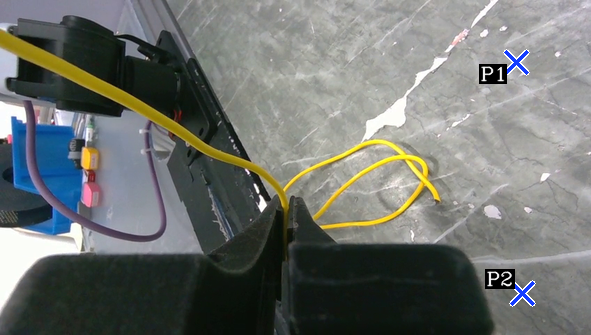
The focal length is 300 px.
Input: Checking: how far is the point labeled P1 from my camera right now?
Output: About 6.1 inches
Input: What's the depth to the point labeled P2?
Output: About 5.9 inches
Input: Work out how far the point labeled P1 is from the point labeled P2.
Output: About 4.6 inches
